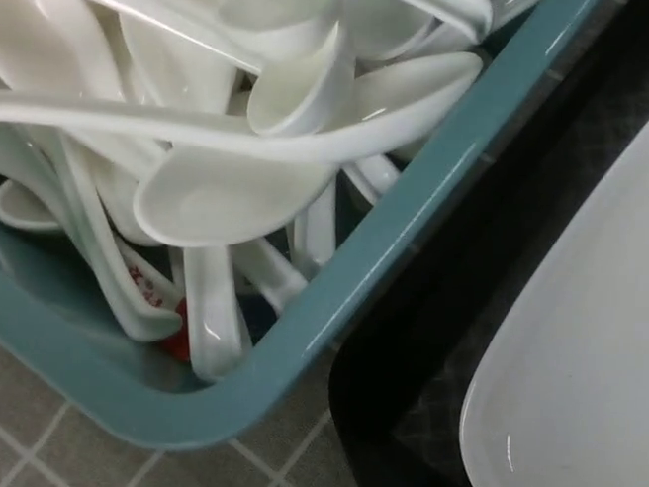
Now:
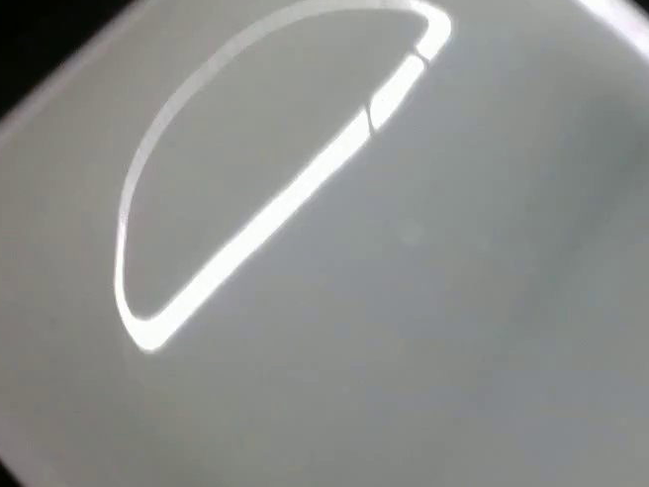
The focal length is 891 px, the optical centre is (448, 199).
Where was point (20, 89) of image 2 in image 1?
[495, 272]
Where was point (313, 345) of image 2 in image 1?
out of view
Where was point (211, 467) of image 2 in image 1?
out of view
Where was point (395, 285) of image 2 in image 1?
out of view
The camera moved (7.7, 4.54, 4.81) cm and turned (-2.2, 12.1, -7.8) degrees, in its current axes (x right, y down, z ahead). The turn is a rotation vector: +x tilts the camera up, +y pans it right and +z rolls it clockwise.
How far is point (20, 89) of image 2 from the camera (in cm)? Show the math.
Same point in image 1: (495, 272)
Lens distortion: small
With the camera's turn undone = (495, 272) rotated by (2.2, -12.1, 7.8) degrees = (298, 231)
Shift in x = 298 - 20 = 278 px
Pixels from centre = 298 - 448 = -150 px
Depth = (focal length × move right - pixels from centre × move ahead) / shift = (891 × 7.7 - (-150) × 4.81) / 278 = (6860.7 - (-721.5)) / 278 = 7582.2 / 278 = 27.3 cm
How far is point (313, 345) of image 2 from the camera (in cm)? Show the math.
Same point in image 1: out of view, so can't triangulate
Depth by eye ≈ 26.7 cm
